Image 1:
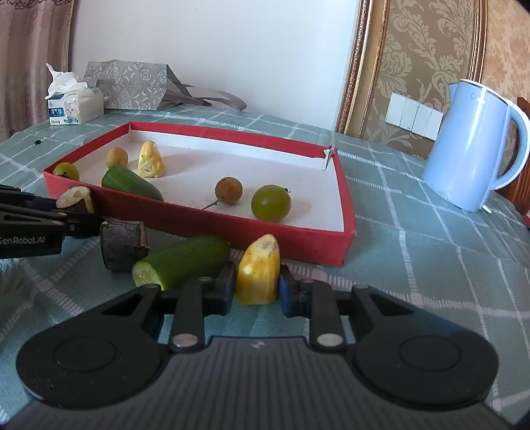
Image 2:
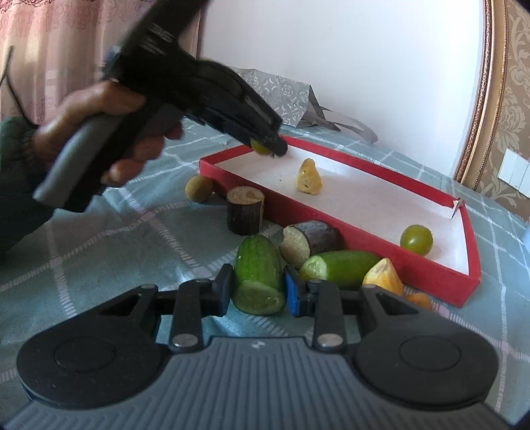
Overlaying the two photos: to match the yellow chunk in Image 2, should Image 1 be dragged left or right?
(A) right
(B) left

A

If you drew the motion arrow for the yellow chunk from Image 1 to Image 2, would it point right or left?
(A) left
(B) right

B

